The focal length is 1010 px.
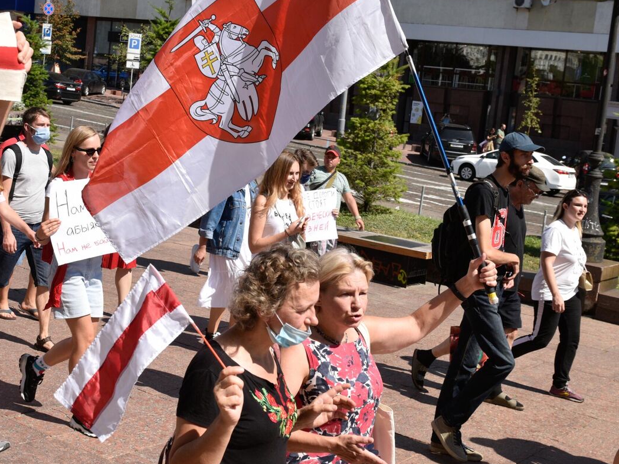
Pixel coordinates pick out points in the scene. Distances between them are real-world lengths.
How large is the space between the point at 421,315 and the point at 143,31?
194 ft

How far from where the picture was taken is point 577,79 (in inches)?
2001

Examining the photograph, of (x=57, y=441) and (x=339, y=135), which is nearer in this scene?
(x=57, y=441)

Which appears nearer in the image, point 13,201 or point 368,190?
point 13,201

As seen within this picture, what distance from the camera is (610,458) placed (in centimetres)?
710

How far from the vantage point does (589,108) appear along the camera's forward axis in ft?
166

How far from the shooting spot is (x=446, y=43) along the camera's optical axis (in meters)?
54.7

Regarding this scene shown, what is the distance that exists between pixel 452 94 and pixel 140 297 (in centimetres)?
5187

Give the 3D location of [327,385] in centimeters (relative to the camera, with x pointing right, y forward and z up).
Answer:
(7, 375, -57)

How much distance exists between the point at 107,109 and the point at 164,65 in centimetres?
4509

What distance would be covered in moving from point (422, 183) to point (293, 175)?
90.7 ft

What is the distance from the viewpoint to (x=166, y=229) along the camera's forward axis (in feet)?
13.0

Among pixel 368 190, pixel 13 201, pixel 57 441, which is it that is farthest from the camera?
pixel 368 190

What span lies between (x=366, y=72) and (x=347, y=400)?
1.50m

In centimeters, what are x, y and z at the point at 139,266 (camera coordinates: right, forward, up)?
(-205, 1216, -41)

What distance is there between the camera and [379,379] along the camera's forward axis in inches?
157

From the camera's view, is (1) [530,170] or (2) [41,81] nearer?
(1) [530,170]

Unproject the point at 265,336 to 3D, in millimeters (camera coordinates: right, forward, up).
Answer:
(-148, 3381, -349)

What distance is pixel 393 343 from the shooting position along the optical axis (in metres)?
4.46

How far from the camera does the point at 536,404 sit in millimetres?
8209

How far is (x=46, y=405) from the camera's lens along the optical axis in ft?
21.9

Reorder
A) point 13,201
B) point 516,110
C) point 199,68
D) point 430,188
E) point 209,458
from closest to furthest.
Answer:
point 209,458
point 199,68
point 13,201
point 430,188
point 516,110

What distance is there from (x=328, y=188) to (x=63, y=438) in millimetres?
3815
